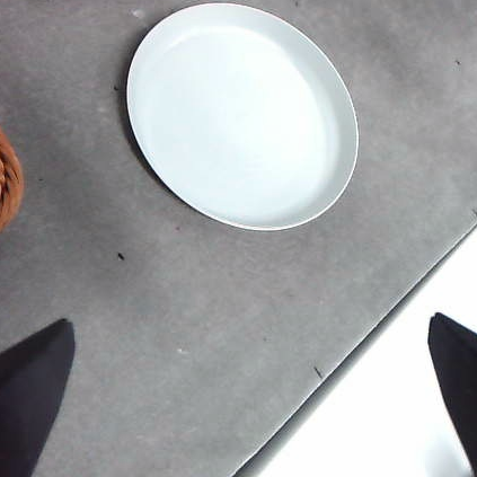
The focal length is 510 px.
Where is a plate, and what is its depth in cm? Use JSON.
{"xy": [241, 114], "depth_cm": 40.0}
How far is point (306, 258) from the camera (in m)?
0.388
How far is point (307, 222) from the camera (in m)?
0.398
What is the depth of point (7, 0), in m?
0.357
